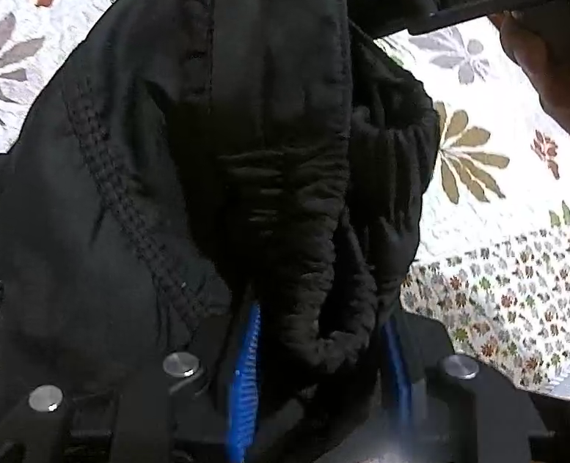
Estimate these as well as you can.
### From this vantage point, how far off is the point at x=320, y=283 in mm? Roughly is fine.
114 mm.

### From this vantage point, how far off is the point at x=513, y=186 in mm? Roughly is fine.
461 mm.

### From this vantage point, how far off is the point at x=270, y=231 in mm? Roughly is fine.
115 mm.

